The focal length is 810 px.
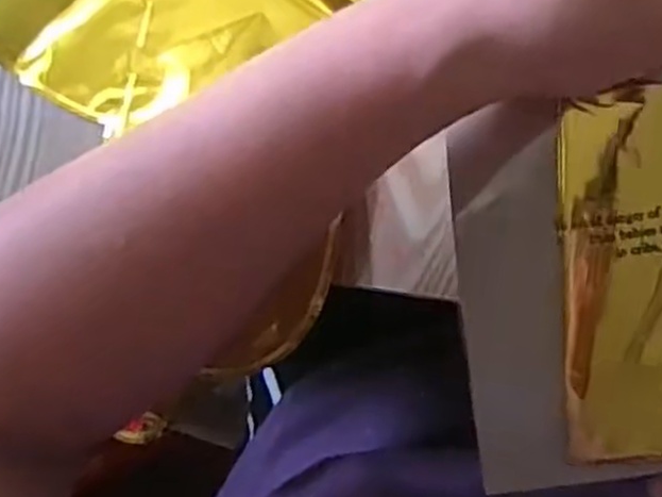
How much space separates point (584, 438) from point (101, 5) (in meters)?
0.27

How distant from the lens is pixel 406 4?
0.773 feet

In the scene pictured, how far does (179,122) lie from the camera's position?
0.804 ft

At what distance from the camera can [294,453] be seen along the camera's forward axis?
1.469 ft

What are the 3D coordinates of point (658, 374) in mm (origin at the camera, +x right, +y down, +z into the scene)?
(120, 46, 282)

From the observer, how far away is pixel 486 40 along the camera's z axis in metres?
0.23

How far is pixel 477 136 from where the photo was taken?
297mm

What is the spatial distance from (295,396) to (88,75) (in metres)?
0.22

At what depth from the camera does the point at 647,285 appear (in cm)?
27.6

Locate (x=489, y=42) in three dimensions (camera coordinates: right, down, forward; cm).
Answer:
(4.6, -5.9, 23.0)

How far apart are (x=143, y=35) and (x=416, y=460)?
0.747 feet

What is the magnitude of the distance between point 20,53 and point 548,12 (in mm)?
248

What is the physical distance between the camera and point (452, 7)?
231 mm

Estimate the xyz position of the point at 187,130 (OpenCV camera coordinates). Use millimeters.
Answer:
(-39, -33, 242)

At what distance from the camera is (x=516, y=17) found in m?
0.23

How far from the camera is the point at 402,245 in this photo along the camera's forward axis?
33.4cm
